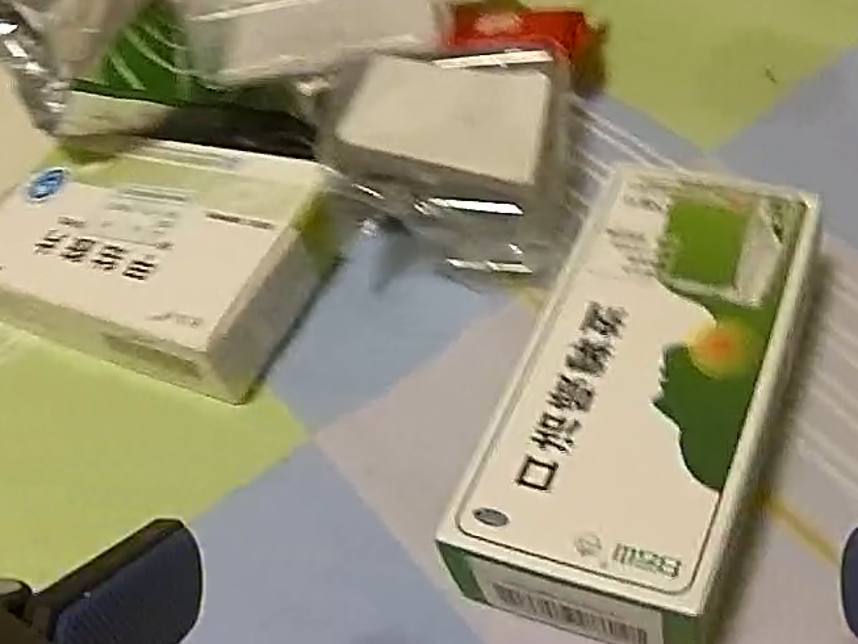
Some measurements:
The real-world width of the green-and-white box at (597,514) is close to 5.6 centimeters.
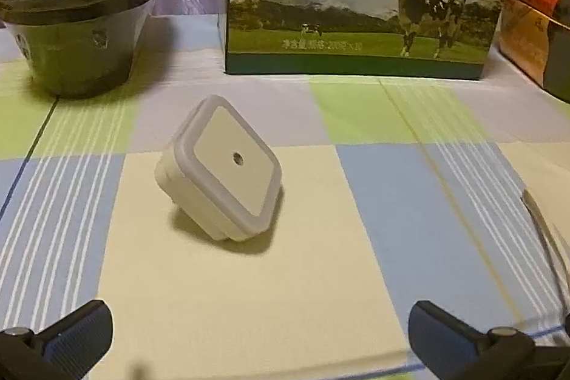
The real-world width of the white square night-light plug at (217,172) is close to 6.6 centimeters.
